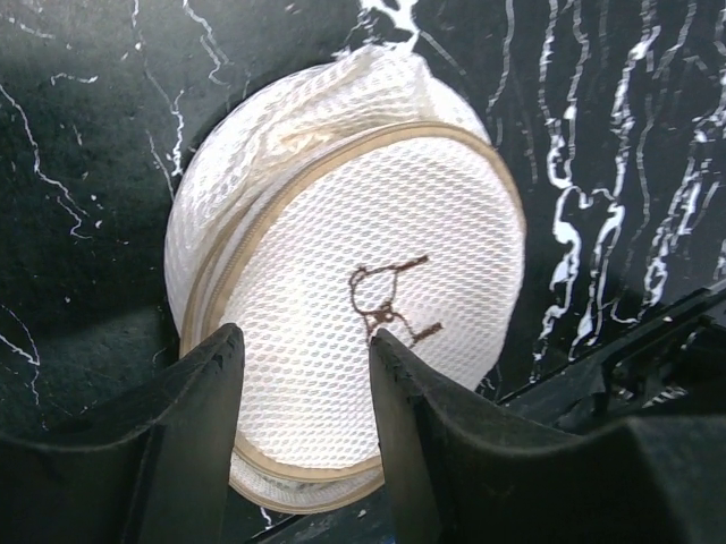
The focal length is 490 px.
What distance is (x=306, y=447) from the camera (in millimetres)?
214

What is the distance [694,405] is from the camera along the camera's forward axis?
389 millimetres

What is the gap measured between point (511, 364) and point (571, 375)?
78 millimetres

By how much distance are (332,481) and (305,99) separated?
0.169 metres

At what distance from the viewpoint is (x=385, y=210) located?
0.624 ft

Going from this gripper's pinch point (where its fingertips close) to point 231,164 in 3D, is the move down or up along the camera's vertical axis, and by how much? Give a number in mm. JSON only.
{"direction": "up", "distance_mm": 56}

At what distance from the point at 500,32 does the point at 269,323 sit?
0.164 metres

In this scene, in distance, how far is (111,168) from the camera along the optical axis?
0.511 feet

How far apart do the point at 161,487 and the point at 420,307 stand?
6.31 inches

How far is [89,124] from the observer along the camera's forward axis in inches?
5.81

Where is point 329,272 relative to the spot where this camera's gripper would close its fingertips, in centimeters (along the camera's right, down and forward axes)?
(0.5, -1.9, 4.0)

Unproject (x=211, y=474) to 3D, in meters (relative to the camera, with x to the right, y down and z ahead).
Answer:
(-0.031, 0.042, 0.097)

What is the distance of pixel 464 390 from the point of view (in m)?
0.098

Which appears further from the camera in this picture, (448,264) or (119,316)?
(448,264)

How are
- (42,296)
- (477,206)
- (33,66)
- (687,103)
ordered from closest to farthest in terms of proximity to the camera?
1. (33,66)
2. (42,296)
3. (477,206)
4. (687,103)

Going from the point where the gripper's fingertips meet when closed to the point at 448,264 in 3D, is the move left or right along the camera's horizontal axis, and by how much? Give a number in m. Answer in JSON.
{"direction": "right", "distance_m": 0.054}

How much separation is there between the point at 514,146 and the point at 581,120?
4.9 cm

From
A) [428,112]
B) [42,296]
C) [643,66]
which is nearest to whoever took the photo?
[42,296]

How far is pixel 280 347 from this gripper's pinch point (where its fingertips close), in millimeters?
45

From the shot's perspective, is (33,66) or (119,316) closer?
(33,66)

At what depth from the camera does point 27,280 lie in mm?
153

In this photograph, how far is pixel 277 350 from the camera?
190 millimetres

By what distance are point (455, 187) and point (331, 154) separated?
0.183 feet

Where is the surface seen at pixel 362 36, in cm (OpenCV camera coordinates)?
(-0.1, -9.0, 18.9)

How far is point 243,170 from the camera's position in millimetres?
166

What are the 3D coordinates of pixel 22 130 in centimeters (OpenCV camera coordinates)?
(-10.3, -4.3, 13.8)

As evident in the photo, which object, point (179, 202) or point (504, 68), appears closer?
point (179, 202)
